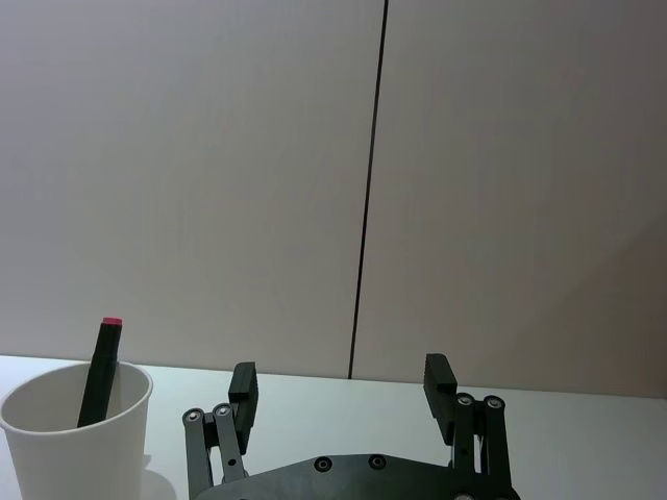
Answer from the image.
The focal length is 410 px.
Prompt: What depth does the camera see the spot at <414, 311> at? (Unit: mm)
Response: approximately 508 mm

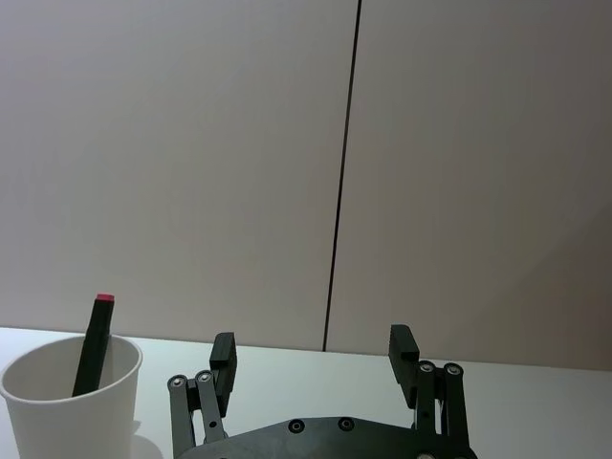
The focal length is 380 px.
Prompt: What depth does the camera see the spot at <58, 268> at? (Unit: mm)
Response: approximately 498 mm

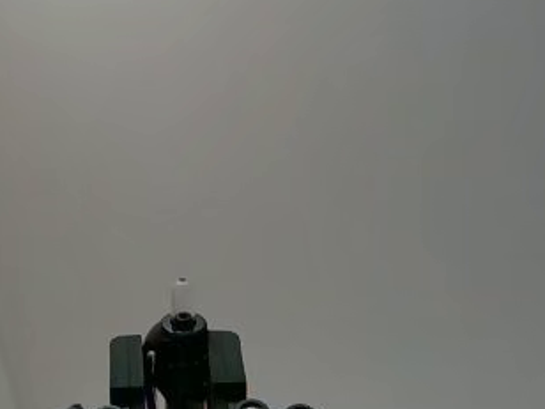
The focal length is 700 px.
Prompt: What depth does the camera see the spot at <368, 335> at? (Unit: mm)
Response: approximately 591 mm

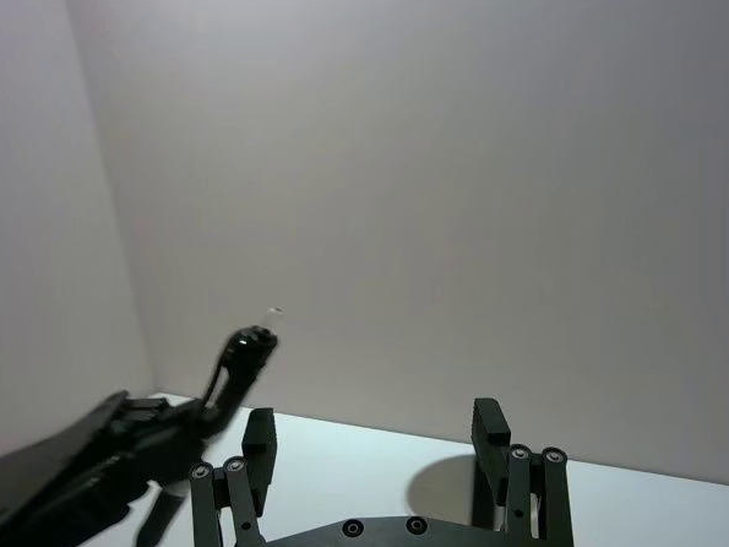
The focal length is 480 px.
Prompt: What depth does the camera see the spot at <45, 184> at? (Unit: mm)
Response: approximately 714 mm

